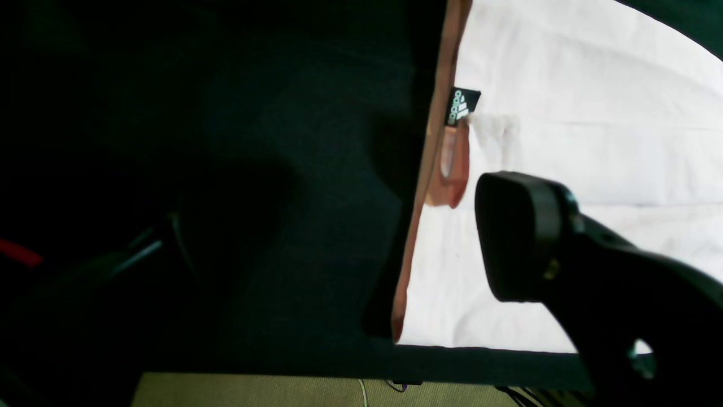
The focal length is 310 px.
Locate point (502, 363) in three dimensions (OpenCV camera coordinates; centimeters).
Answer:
(8.9, 10.2, 19.9)

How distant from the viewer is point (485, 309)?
18.8cm

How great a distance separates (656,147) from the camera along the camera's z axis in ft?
0.62

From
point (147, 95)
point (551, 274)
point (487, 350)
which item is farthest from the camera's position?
point (487, 350)

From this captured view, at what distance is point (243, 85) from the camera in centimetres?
15.4

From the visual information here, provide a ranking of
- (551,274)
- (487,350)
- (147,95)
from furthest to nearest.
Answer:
1. (487,350)
2. (147,95)
3. (551,274)

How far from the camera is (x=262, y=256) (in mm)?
164

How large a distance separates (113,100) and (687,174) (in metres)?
0.34

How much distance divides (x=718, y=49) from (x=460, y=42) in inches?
7.76

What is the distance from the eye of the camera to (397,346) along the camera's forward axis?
184 millimetres

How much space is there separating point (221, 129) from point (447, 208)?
0.13 m

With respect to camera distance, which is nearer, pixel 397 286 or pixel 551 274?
pixel 551 274

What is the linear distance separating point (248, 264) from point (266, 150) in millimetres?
61

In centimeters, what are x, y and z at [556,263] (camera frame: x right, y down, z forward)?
(4.2, 1.3, 6.8)

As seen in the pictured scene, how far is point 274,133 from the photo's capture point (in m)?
0.16

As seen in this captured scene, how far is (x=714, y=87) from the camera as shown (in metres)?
0.20

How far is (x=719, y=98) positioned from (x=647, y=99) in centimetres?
6.3

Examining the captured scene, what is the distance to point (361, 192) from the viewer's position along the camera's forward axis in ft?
0.56

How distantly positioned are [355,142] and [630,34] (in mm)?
178

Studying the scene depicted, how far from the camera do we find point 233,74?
6.00 inches

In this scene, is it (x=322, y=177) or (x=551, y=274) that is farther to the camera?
(x=322, y=177)

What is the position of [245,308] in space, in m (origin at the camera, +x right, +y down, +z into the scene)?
(-0.066, 0.055, 0.166)
